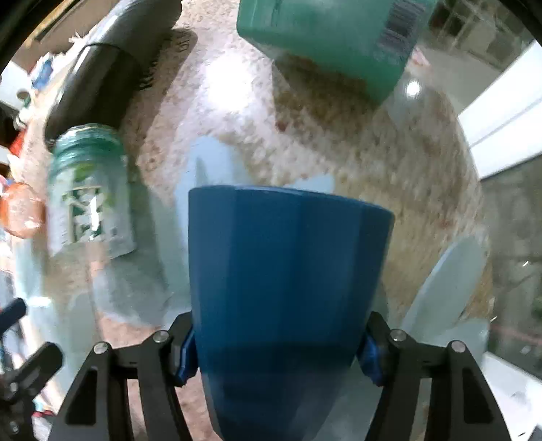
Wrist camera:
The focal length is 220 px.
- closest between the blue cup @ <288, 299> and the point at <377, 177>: blue cup @ <288, 299>
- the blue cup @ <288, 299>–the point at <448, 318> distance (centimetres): 13.6
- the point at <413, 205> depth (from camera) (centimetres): 11.8
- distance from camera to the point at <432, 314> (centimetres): 10.8
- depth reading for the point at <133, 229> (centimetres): 13.9
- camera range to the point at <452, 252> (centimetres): 11.1
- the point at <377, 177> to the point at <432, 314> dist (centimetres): 9.7
